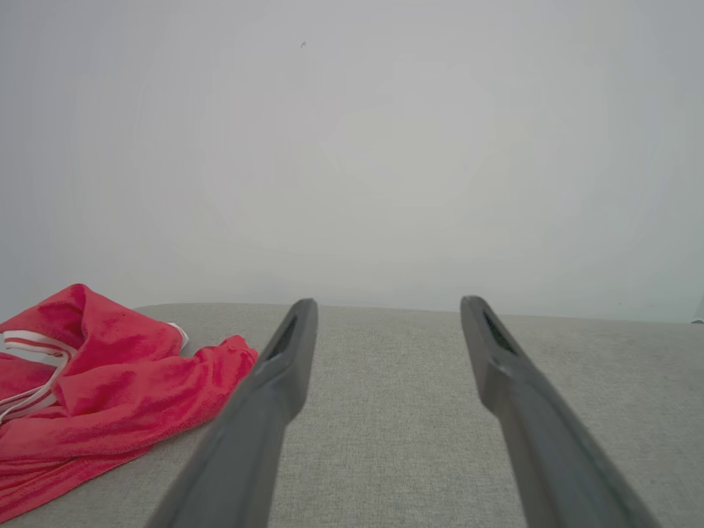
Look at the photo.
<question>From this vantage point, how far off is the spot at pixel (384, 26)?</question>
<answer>About 18.8 inches.</answer>
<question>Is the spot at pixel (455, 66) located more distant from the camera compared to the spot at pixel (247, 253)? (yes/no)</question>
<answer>No.</answer>
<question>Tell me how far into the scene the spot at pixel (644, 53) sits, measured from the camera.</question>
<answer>About 18.9 inches.</answer>
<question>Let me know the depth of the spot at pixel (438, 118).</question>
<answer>About 20.6 inches.</answer>
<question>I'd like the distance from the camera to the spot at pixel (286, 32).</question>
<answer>About 19.0 inches.</answer>
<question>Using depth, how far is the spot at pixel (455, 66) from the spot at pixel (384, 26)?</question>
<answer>About 4.4 inches.</answer>
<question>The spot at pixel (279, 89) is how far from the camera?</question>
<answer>About 20.1 inches.</answer>
